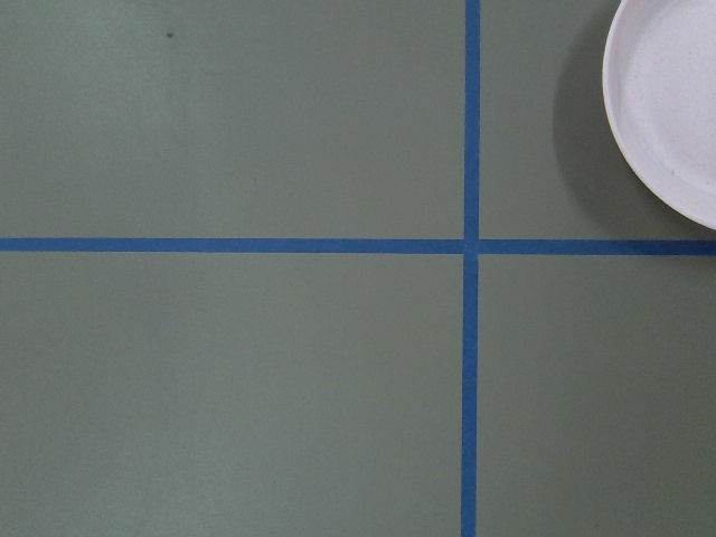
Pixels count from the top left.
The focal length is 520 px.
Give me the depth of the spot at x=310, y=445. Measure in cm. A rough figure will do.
37 cm

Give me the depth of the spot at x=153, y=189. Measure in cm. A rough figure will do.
38 cm

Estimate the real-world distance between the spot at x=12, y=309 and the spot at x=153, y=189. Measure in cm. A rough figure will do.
15 cm

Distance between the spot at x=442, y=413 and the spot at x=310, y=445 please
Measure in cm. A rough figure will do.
10 cm

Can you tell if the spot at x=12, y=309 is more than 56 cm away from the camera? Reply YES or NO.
NO

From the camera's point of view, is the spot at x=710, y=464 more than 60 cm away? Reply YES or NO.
NO

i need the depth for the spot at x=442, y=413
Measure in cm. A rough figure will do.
36 cm

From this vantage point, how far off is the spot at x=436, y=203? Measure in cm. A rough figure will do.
36 cm

